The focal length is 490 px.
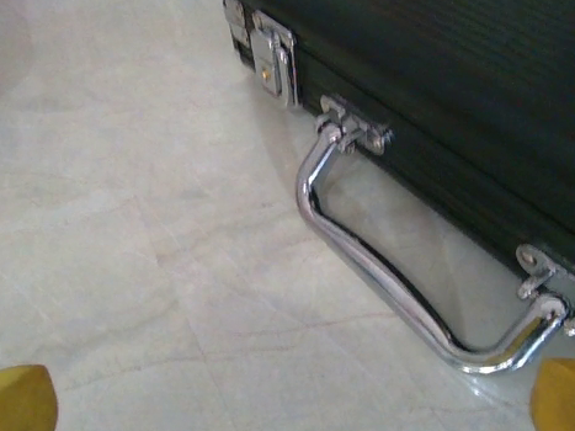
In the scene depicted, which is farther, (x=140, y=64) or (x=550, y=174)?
(x=140, y=64)

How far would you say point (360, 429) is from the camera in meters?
0.149

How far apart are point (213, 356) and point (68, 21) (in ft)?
0.855

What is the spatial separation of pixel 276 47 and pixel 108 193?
9.9 cm

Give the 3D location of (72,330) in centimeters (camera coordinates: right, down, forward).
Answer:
(-8.0, 4.3, 17.9)

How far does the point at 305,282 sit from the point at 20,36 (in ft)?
0.864

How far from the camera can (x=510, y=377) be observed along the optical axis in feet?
0.505

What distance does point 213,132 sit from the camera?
23.6 cm

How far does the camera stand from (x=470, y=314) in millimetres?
163

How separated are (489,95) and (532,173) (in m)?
0.026

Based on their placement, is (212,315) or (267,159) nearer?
(212,315)

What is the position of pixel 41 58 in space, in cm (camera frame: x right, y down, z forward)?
(-15.1, -9.6, 29.2)

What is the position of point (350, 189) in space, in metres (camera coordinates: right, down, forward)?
(0.026, -0.011, 0.202)

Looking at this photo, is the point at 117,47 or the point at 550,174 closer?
the point at 550,174

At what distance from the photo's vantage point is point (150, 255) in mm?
196

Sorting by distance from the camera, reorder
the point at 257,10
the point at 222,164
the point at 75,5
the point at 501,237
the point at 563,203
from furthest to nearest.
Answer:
the point at 75,5
the point at 222,164
the point at 257,10
the point at 501,237
the point at 563,203

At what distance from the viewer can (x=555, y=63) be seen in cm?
14.3

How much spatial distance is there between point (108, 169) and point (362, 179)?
0.119m

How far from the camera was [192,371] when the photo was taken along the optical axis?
16.5cm

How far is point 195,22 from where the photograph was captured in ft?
0.979

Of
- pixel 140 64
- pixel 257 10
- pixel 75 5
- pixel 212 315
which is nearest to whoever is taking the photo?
pixel 212 315

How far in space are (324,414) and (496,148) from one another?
0.096m

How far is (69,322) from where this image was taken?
181mm
